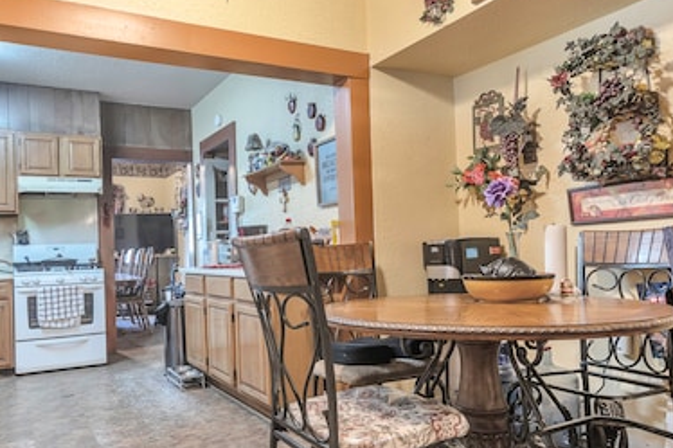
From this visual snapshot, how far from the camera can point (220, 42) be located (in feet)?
8.71

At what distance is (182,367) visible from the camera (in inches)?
155

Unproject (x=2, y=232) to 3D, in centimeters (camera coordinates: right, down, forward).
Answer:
(-320, 9, 470)

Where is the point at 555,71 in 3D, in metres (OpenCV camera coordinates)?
(1.11, -0.78, 2.85)

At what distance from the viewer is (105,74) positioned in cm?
456

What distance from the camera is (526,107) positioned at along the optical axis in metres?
3.00

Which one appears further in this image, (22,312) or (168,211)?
(168,211)

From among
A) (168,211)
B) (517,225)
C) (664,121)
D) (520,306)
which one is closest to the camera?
(520,306)

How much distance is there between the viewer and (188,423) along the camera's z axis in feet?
9.65

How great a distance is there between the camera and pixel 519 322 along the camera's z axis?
1.32 m

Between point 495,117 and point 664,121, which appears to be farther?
point 495,117

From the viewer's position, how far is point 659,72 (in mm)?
2457

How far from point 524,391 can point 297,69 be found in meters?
2.01

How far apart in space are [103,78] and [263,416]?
3.42m

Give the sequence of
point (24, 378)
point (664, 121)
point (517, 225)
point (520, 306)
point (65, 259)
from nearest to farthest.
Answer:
point (520, 306) → point (664, 121) → point (517, 225) → point (24, 378) → point (65, 259)

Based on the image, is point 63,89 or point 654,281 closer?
point 654,281

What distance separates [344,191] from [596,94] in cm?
134

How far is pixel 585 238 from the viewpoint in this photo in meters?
2.57

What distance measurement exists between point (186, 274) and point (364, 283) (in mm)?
1919

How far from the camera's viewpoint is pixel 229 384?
338 centimetres

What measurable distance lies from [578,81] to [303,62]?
1394 mm

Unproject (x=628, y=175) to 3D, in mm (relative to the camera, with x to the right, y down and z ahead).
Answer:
(1297, -213, 2503)

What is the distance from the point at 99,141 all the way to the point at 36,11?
9.75 ft
